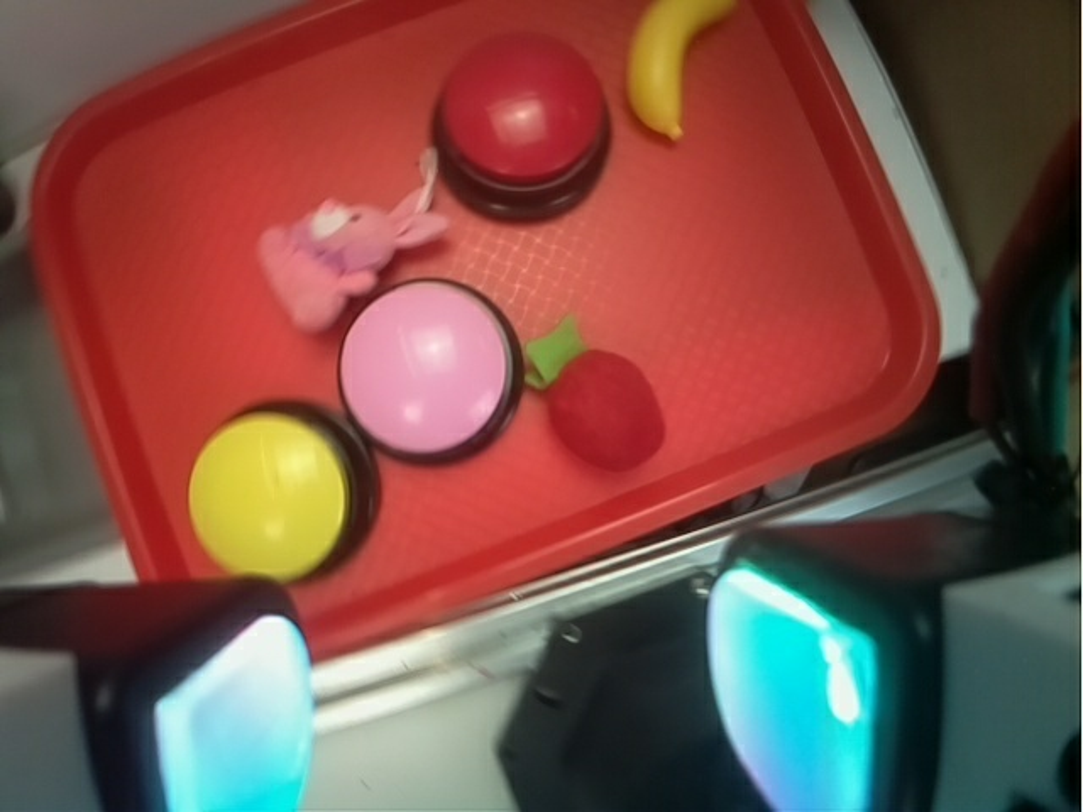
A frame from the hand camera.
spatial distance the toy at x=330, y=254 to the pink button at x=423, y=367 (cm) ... 6.6
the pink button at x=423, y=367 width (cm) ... 7.7
